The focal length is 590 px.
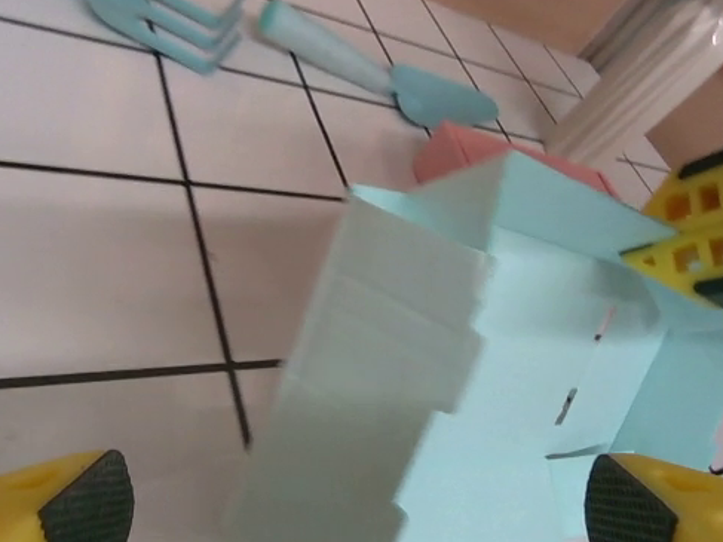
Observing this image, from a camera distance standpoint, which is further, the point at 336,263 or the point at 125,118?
the point at 125,118

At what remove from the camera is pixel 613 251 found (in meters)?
0.24

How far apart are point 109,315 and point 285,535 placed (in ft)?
0.40

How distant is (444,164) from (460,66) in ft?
0.74

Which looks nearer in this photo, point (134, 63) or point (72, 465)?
point (72, 465)

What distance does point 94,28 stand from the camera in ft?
1.05

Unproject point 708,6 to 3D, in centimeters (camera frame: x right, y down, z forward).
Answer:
(25.3, -19.2, 42.6)

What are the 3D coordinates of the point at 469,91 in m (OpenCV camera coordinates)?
(0.087, -0.144, 0.472)

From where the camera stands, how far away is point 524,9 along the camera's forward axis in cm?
71.0

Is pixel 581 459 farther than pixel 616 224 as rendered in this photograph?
Yes

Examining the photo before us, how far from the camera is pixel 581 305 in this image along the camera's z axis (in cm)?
26.1

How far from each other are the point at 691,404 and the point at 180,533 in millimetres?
241

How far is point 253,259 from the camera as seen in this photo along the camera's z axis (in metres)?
0.28

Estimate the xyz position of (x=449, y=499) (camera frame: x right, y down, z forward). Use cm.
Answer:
(3.7, 9.6, 24.7)

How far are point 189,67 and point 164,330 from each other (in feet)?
0.59

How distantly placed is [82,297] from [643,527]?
0.21 m

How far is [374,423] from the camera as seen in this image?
0.444 ft

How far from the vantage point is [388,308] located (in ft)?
0.44

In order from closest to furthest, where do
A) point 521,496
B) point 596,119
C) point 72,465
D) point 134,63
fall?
point 72,465 → point 521,496 → point 134,63 → point 596,119

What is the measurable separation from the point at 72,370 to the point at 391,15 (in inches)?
17.46

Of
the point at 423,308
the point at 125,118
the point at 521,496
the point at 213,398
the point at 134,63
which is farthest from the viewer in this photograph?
the point at 134,63

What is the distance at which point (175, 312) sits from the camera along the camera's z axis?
0.24 metres

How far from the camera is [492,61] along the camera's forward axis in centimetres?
59.7
